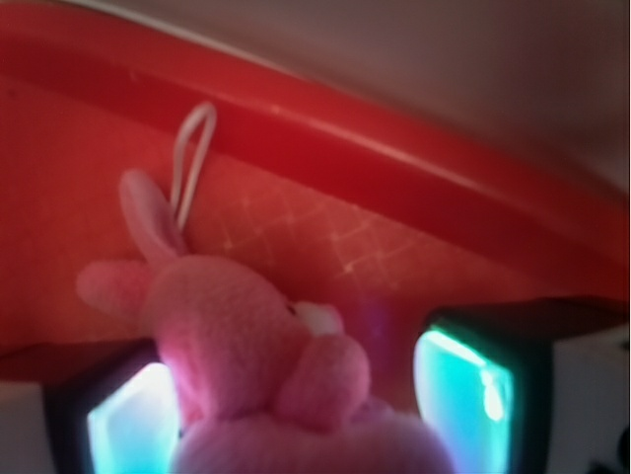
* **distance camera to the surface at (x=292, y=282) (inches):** 3.1
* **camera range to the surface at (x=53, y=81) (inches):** 3.2
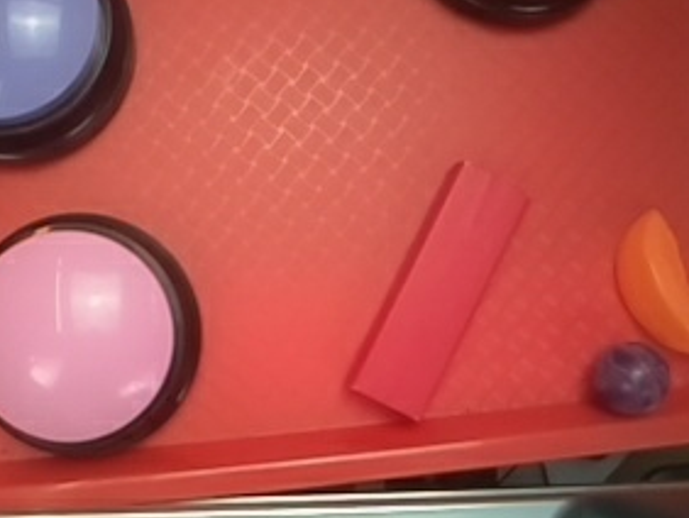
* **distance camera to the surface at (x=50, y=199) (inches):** 12.0
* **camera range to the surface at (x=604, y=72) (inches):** 13.3
